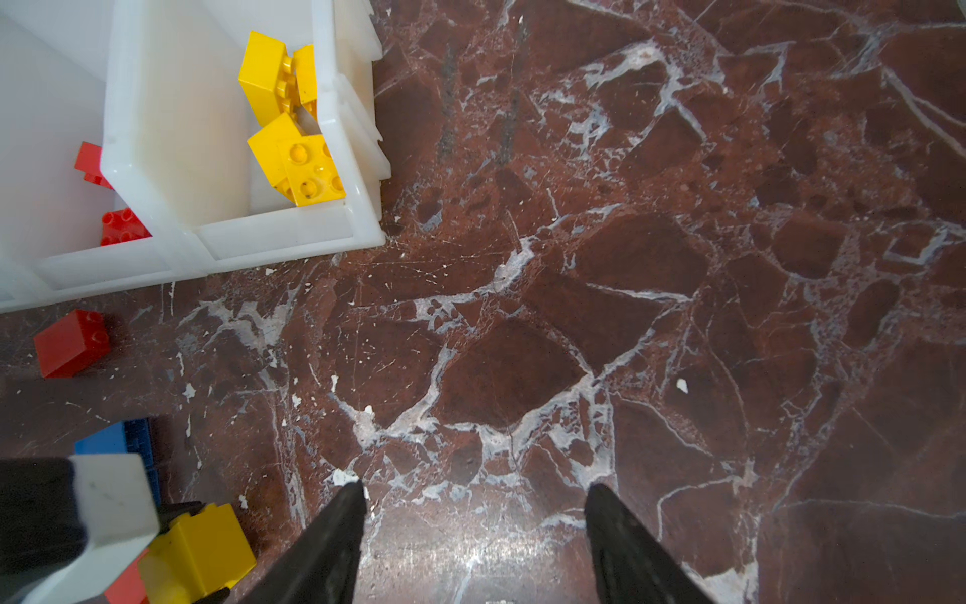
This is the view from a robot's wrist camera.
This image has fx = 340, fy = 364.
### What planar nudge makes the fingers point straight at the yellow brick seen at (313,179)? I need it in millimetres. A rough figure will do.
Left by 82 millimeters and up by 61 millimeters

### How much further along its pointing direction must the tool tip go to reach the level of the yellow lego seen at (199,558)? I need it in millimetres. A rough figure will do.
Roughly 44 millimeters

### how far sideways is the red lego seen at (72,343) from the tool tip
I need it in millimetres. A rough figure will do.
Left by 280 millimeters

### What is the remaining forward travel for the fingers to reach the red lego seen at (72,343)? I need it in millimetres. A rough figure will do.
Roughly 145 millimeters

### The yellow lego seen at (199,558) sideways from the fingers: how far? I need it in millimetres. A rough figure will do.
Left by 143 millimeters

